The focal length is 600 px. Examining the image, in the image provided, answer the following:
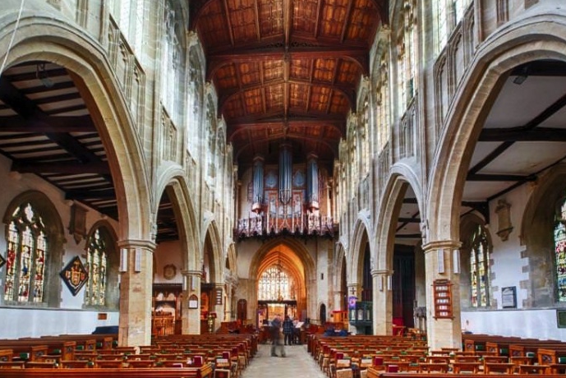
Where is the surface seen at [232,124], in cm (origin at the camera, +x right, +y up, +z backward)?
(-259, 328, -3048)

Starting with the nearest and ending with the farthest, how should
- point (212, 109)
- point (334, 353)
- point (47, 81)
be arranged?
point (47, 81)
point (334, 353)
point (212, 109)

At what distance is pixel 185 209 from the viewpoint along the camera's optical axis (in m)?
19.3

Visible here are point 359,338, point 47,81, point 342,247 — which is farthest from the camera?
point 342,247

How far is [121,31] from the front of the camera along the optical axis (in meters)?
13.2

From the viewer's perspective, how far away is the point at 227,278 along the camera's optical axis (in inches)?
1241

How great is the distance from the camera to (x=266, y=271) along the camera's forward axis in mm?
45504

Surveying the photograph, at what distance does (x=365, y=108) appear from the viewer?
2494 cm

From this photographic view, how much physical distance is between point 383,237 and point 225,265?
42.2 feet

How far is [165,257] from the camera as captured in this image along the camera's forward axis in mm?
28420

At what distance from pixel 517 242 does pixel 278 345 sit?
8.94m

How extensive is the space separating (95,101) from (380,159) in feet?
37.3

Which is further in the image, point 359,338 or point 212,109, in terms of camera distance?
point 212,109

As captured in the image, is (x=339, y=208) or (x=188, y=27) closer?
(x=188, y=27)

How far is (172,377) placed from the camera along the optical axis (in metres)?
7.56

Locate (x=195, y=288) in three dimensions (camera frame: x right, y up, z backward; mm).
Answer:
(-3070, -3458, -20907)

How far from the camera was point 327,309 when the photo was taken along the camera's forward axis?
35319mm

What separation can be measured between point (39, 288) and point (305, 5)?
12981 millimetres

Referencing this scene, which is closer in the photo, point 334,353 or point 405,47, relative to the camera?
point 334,353

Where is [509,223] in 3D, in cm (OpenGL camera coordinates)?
(681, -102, -1799)

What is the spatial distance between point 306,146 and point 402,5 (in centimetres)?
1856

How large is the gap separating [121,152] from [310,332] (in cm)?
1740

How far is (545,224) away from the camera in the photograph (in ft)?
54.8
